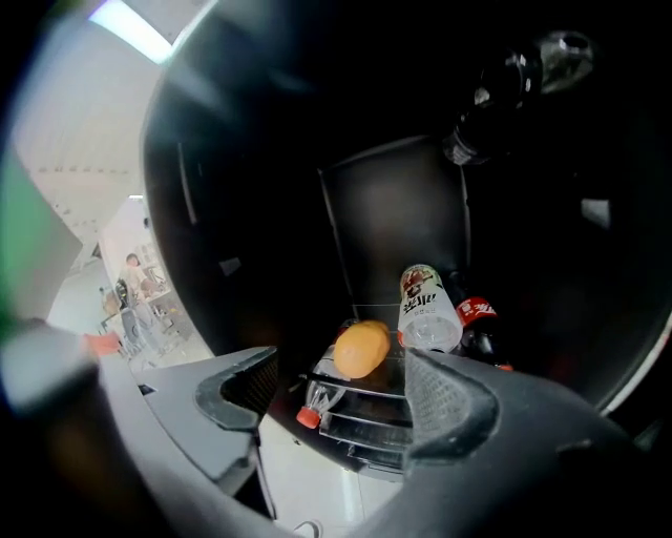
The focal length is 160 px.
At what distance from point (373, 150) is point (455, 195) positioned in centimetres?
18.1

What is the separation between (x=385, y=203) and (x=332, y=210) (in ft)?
0.392

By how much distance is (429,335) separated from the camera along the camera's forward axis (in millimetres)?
177

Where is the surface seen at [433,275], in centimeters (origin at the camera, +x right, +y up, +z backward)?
(17.1, -1.0, -26.3)

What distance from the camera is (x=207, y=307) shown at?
0.459 feet

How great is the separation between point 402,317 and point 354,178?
28.2 cm

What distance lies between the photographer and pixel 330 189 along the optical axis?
0.331m

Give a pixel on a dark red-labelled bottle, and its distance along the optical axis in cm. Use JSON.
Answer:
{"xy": [478, 327], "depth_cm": 16.4}

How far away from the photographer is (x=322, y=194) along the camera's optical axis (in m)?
0.333

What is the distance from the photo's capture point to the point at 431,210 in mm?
272

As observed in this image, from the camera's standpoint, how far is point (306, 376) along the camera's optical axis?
0.245m

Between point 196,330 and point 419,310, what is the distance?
0.258m

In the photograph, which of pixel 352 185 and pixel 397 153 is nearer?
pixel 397 153

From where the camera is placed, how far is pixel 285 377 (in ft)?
0.719

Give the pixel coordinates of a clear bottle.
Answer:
(425, 306)

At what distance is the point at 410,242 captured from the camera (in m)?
0.309

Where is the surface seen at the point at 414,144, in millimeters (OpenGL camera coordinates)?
(142, 238, -237)

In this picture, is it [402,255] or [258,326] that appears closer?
[258,326]

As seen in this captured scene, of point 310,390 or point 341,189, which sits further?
point 341,189
